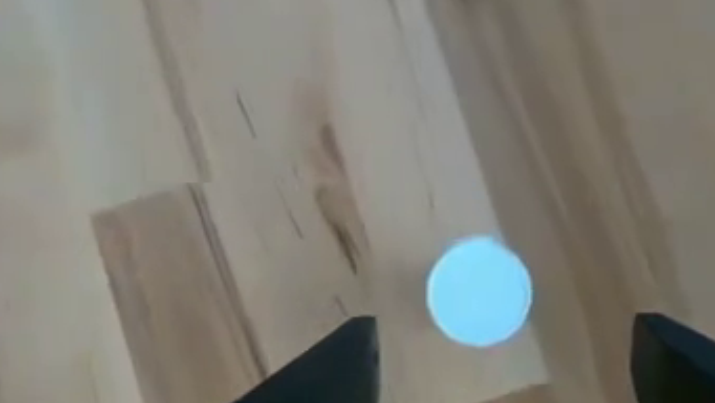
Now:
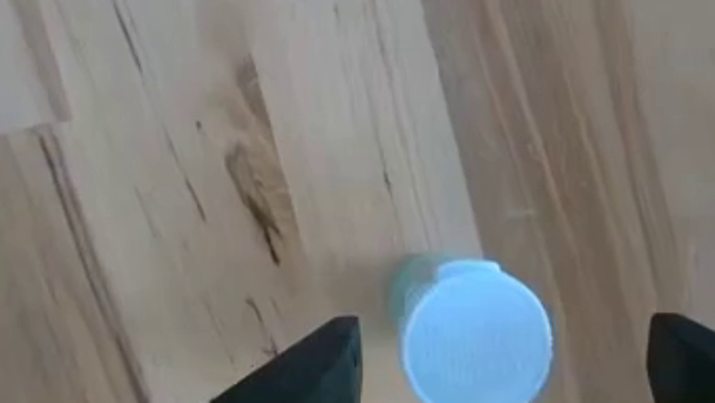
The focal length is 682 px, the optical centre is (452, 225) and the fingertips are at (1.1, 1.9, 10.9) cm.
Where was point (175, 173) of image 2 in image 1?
[280, 207]
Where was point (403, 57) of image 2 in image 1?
[437, 112]
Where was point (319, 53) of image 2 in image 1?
[378, 116]
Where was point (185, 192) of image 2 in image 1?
[288, 219]
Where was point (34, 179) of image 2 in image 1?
[188, 219]
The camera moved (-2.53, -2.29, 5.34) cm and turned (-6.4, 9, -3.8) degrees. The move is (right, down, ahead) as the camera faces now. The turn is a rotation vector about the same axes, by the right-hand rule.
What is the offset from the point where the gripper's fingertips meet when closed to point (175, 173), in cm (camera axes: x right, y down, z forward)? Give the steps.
Match in image 1: (280, 207)
Lens distortion: small
Without the rotation = (280, 207) rotated by (6.4, -9, 3.8) degrees = (162, 111)
Parallax in y = 111 - 173 = -62 px
Pixels from centre = 111 - 225 = -114 px
Depth = (focal length * move down - pixels from centre * move ahead) / parallax = (682 * (-2.29) - (-114) * 5.34) / (-62) = (-1561.78 - (-608.76)) / (-62) = -953.02 / (-62) = 15.4 cm
Right of the camera = (x - centre x) * depth / focal length = (175 - 452) * 15.4 / 682 = -6.3 cm
Down from the camera = (y - centre y) * depth / focal length = (173 - 225) * 15.4 / 682 = -1.2 cm
Offset = (right, down, depth) - fingertips = (-6.3, -1.2, 15.4) - (1.1, 1.9, 10.9) = (-7.4, -3.1, 4.5) cm
Would closing now pinch that exact spot? no
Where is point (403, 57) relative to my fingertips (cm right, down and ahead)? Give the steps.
Match in image 1: (437, 112)
Lens distortion: small
Without the rotation = (437, 112) rotated by (6.4, -9, 3.8) degrees = (337, 25)
Parallax in x = 337 - 403 = -66 px
Pixels from centre = 337 - 452 = -115 px
Depth = (focal length * move right - pixels from centre * move ahead) / parallax = (682 * (-2.53) - (-115) * 5.34) / (-66) = (-1725.46 - (-614.1)) / (-66) = -1111.36 / (-66) = 16.8 cm
Right of the camera = (x - centre x) * depth / focal length = (403 - 452) * 16.8 / 682 = -1.2 cm
Down from the camera = (y - centre y) * depth / focal length = (57 - 225) * 16.8 / 682 = -4.1 cm
Offset = (right, down, depth) - fingertips = (-1.2, -4.1, 16.8) - (1.1, 1.9, 10.9) = (-2.3, -6.0, 5.9) cm
Would closing now pinch that exact spot? no
